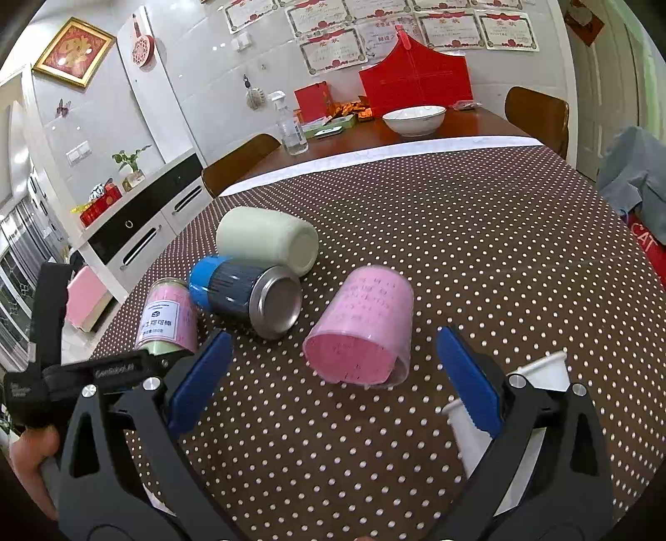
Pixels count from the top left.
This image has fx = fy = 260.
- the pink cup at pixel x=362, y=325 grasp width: 5.9 centimeters
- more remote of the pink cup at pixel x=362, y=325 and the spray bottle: the spray bottle
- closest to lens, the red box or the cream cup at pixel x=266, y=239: the cream cup
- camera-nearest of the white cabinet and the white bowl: the white bowl
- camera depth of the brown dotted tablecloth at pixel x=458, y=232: 25.5 centimeters
